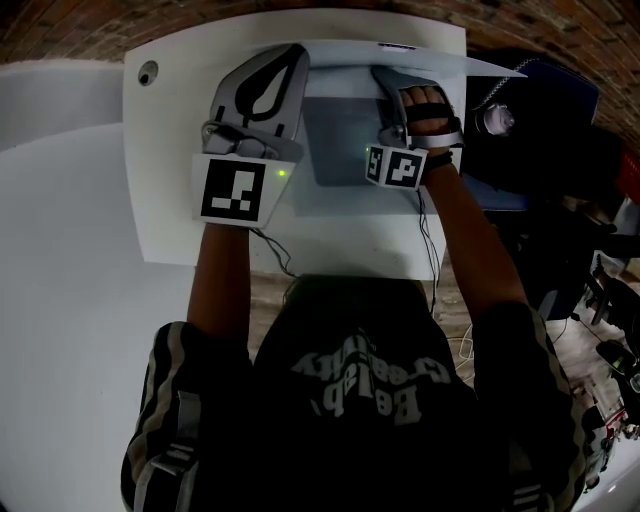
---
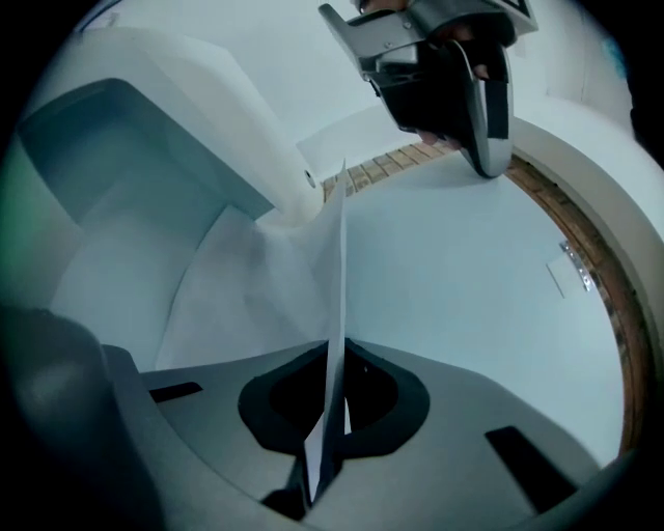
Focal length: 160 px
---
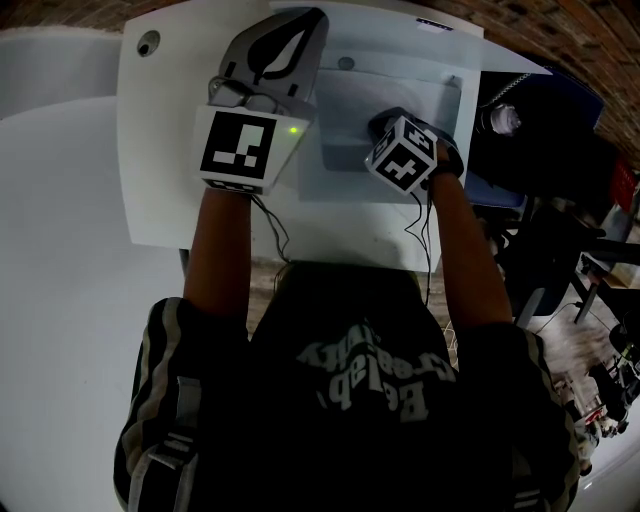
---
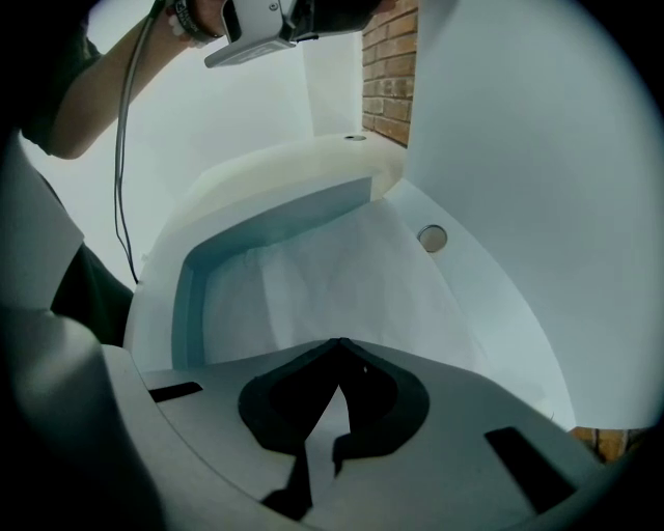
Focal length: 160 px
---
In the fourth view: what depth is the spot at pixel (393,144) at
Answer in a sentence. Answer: Seen from the camera, the spot at pixel (393,144) lies at a depth of 35.2 cm.
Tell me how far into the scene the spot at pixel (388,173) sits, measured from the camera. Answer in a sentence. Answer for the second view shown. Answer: The distance from the camera to the spot at pixel (388,173) is 47.4 cm.
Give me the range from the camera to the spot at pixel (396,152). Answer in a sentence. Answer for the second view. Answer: The spot at pixel (396,152) is at a depth of 53.2 cm.
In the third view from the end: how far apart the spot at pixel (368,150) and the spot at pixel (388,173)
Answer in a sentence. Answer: A string stretched from the spot at pixel (368,150) to the spot at pixel (388,173) would measure 18.6 cm.
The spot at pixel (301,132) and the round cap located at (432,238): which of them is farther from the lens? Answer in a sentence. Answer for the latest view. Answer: Of the spot at pixel (301,132) and the round cap located at (432,238), the one with the larger depth is the spot at pixel (301,132).
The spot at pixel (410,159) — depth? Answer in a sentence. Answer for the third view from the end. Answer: Relative to the camera, the spot at pixel (410,159) sits at a depth of 47.3 cm.
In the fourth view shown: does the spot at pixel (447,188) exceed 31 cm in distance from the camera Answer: No
